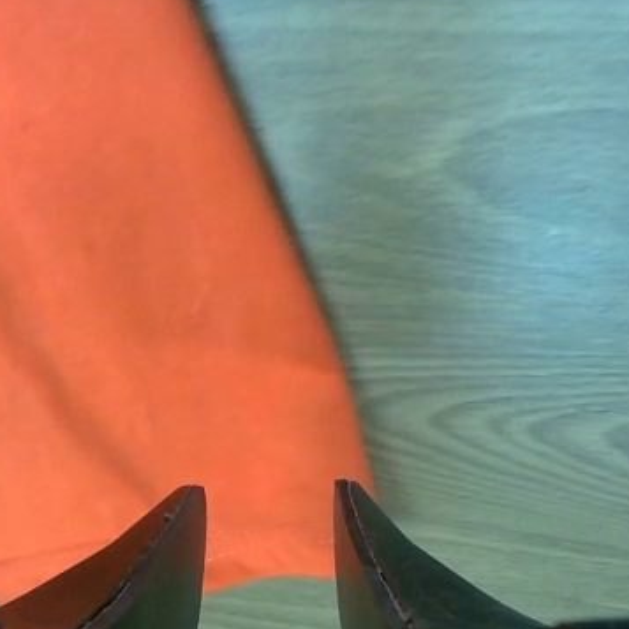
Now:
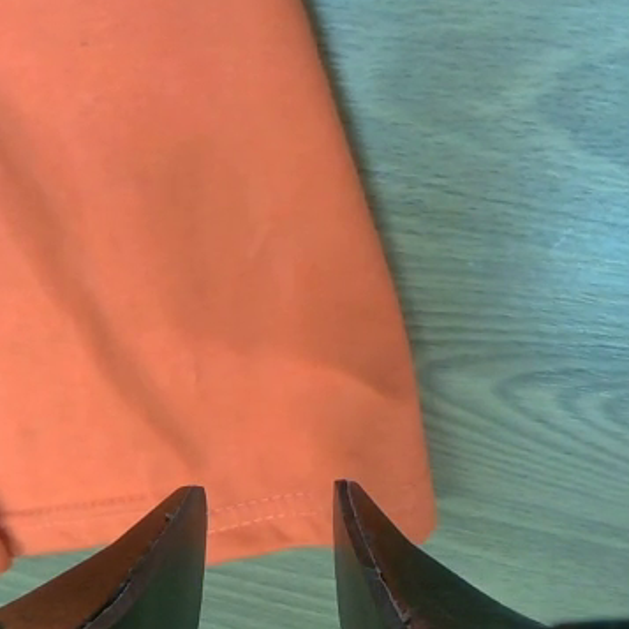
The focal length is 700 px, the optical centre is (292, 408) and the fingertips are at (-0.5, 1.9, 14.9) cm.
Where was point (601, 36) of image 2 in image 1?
[494, 106]
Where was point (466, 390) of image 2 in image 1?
[404, 422]
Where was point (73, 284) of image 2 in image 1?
[28, 346]
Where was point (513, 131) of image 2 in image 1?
[424, 190]
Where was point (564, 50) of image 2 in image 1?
[462, 119]
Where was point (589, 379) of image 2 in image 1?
[514, 406]
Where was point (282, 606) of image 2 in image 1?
out of view
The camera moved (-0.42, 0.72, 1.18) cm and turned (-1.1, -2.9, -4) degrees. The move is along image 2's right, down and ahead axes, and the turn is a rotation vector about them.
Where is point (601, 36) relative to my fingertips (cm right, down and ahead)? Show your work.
Match in image 1: (494, 106)
Lens distortion: small
With the camera's turn undone = (494, 106) rotated by (1.1, 2.9, 4) degrees = (557, 101)
Shift in y = 101 − 36 = 65 px
Pixels from centre = 101 − 408 = -307 px
Depth = (focal length × move down − pixels from centre × move ahead) / shift = (700 × 0.72 − (-307) × 1.18) / 65 = (504 − (-362.26)) / 65 = 866.26 / 65 = 13.3 cm
Right of the camera ≈ 6.0 cm
Down from the camera ≈ -7.2 cm
From the fingertips = (right, down, depth) − fingertips = (6.0, -7.2, 13.3) − (-0.5, 1.9, 14.9) = (6.5, -9.1, -1.6) cm
Is that point where the fingertips would close? no
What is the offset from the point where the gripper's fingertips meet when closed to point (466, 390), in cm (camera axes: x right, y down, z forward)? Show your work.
Match in image 1: (404, 422)
Lens distortion: small
With the camera's turn undone = (404, 422) rotated by (1.1, 2.9, 4) degrees = (440, 418)
Shift in y = 418 − 390 = 28 px
Pixels from centre = 418 − 408 = 10 px
Depth = (focal length × move down − pixels from centre × move ahead) / shift = (700 × 0.72 − 10 × 1.18) / 28 = (504 − 11.8) / 28 = 492.2 / 28 = 17.6 cm
Right of the camera = (x − centre x) × depth / focal length = (466 − 292) × 17.6 / 700 = 4.4 cm
Down from the camera = (y − centre y) × depth / focal length = (390 − 408) × 17.6 / 700 = -0.5 cm
From the fingertips = (right, down, depth) − fingertips = (4.4, -0.5, 17.6) − (-0.5, 1.9, 14.9) = (4.9, -2.4, 2.7) cm
Is that point where the fingertips would close? no
